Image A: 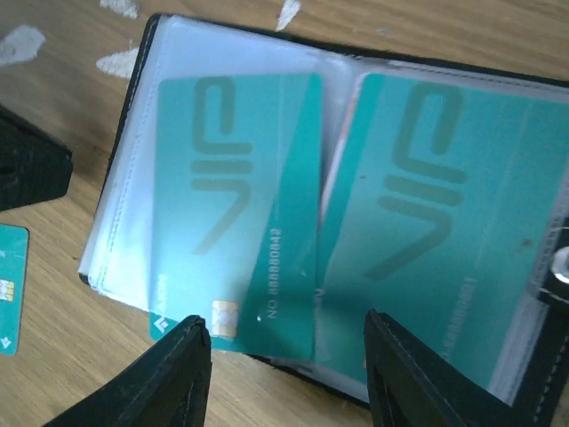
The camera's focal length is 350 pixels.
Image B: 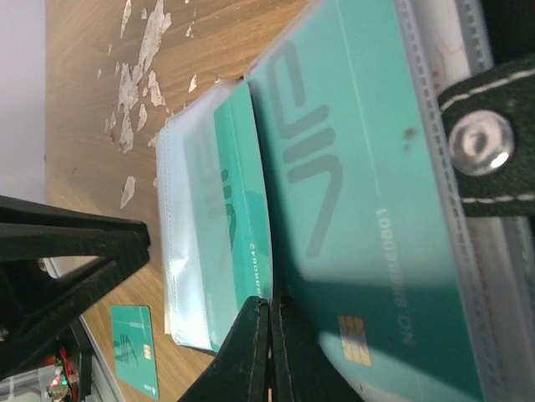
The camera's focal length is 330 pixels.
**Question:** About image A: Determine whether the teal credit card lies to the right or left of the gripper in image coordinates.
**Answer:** left

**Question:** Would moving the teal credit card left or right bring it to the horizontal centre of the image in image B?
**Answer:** left

